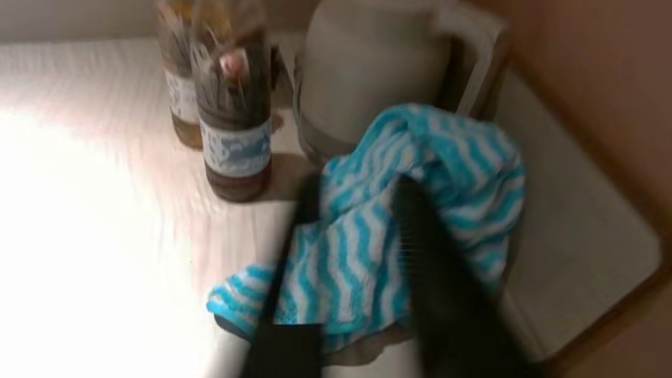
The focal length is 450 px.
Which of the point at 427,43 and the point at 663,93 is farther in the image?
the point at 427,43

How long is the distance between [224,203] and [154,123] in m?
0.149

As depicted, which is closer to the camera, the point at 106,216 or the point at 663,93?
the point at 663,93

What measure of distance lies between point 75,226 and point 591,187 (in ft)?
1.420

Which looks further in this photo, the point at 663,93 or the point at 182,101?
the point at 182,101

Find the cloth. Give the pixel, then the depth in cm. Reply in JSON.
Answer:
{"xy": [357, 253], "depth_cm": 31.6}

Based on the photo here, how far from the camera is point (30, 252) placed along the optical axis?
38.5cm

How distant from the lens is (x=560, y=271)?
349mm

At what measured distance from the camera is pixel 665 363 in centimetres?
29.6

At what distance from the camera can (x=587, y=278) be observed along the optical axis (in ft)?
1.063

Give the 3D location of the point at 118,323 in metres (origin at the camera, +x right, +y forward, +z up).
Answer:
(-0.176, 0.351, -0.109)

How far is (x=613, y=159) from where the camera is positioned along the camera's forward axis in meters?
0.312

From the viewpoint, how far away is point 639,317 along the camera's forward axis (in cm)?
31.1

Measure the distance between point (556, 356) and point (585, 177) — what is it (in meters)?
0.159

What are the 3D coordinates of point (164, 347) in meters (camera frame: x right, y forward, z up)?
(-0.135, 0.343, -0.124)

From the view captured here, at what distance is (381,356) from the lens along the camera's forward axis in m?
0.358

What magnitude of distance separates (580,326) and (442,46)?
0.250 metres

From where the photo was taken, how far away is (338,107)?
42.7 centimetres
